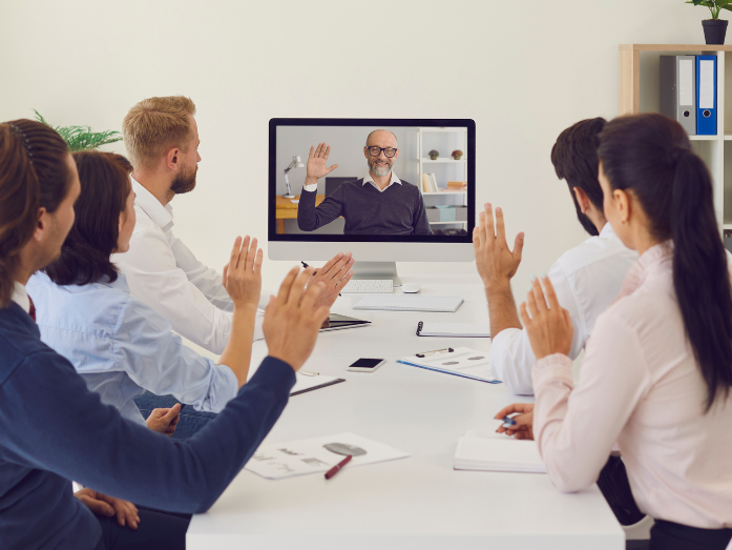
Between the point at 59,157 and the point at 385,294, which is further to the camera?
the point at 385,294

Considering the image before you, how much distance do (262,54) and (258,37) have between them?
8 cm

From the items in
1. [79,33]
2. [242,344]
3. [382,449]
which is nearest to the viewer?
[382,449]

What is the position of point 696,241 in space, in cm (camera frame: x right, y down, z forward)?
(43, -4, 105)

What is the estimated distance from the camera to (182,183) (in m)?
2.38

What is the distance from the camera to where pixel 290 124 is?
2.70 m

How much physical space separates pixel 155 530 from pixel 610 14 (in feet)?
11.1

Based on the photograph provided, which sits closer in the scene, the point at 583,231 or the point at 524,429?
the point at 524,429

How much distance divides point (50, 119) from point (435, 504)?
11.3ft

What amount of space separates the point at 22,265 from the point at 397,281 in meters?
2.06

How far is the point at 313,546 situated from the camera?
38.7 inches

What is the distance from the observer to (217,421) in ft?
3.38

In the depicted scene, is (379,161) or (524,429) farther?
(379,161)

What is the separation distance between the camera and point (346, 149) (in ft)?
8.78

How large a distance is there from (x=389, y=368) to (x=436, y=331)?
1.33 ft

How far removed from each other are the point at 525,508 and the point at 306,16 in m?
3.26

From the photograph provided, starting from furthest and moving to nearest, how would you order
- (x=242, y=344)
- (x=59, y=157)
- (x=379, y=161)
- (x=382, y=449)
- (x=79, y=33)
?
(x=79, y=33), (x=379, y=161), (x=242, y=344), (x=382, y=449), (x=59, y=157)

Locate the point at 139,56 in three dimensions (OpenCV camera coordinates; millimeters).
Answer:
(-1106, -1065, 3866)

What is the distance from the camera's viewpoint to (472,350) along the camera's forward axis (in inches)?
78.4

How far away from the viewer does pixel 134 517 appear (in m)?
1.37

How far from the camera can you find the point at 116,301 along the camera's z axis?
4.69 ft

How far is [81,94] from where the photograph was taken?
387 cm

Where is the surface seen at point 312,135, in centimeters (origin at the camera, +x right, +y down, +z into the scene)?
(-18, -47, 269)
